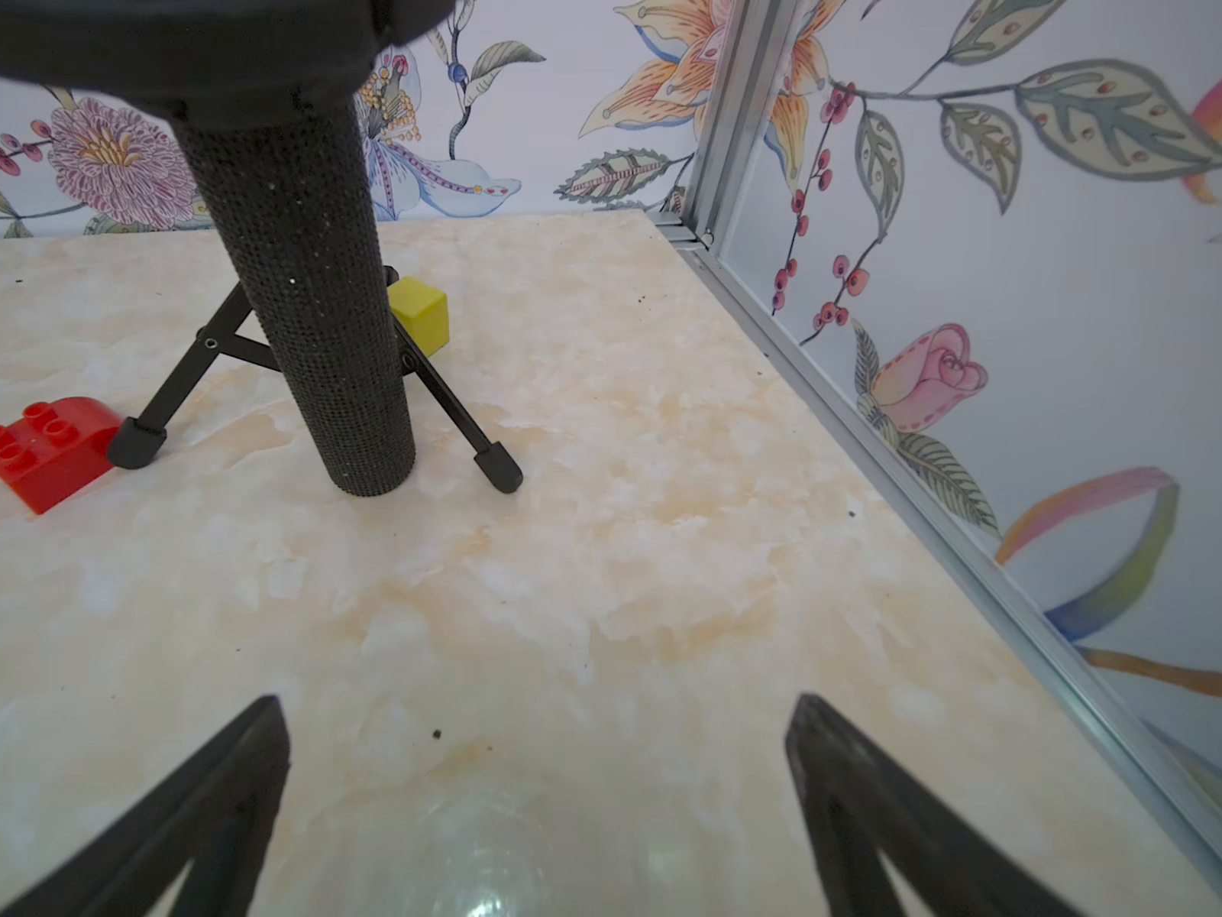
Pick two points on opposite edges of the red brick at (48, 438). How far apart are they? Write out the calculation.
True size ≈ 3.8 cm
Edges: (28, 407), (81, 489)
Size in pixels = √((81 - 28)² + (489 - 407)²) = 98 px
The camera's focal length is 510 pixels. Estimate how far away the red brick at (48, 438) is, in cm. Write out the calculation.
Distance = focal length · true size / size in pixels = 510 · 3.8 / 98 = 19.8 cm
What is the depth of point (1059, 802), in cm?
16.1
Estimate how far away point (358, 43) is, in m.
0.07
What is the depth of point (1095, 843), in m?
0.15
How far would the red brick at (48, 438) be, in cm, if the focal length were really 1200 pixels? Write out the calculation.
Distance = focal length · true size / size in pixels = 1200 · 3.8 / 98 = 46.5 cm
